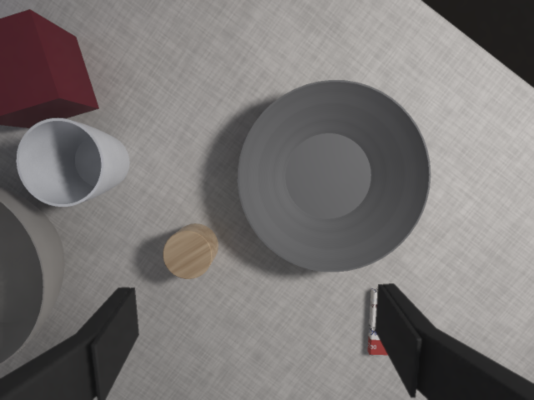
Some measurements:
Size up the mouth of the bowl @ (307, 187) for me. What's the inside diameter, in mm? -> Approx. 123 millimetres.
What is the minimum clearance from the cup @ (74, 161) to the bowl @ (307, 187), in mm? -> Approx. 79 millimetres.
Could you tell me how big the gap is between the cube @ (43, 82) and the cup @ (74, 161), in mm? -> Approx. 11 millimetres.
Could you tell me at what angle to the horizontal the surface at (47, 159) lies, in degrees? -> Approx. 84°.
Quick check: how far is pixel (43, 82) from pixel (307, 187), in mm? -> Approx. 179 millimetres.
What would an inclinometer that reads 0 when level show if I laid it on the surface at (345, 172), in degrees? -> Approx. 0°.
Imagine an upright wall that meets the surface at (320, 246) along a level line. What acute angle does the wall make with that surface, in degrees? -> Approx. 50°.
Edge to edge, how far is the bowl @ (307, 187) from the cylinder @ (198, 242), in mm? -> Approx. 31 millimetres.
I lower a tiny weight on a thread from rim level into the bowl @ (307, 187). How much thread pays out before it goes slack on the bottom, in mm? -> Approx. 27 millimetres.
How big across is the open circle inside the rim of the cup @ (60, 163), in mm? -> Approx. 50 millimetres.
